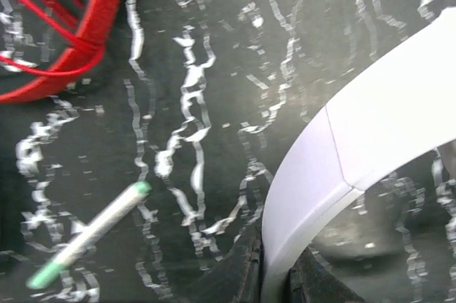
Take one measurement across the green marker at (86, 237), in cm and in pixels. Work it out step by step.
Real size ≈ 12.8 cm
Opposite edges: (31, 288), (146, 183)
Size in the image = √((146 − 31)² + (288 − 183)²) = 156 px
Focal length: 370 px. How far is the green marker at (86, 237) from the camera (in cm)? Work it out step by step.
Depth = focal length × real size / size in the image = 370 × 12.8 / 156 = 30.4 cm
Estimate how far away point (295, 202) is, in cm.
9.6
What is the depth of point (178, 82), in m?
0.28
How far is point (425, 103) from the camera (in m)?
0.08
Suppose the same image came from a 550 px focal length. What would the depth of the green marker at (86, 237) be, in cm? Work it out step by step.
Depth = focal length × real size / size in the image = 550 × 12.8 / 156 = 45.1 cm
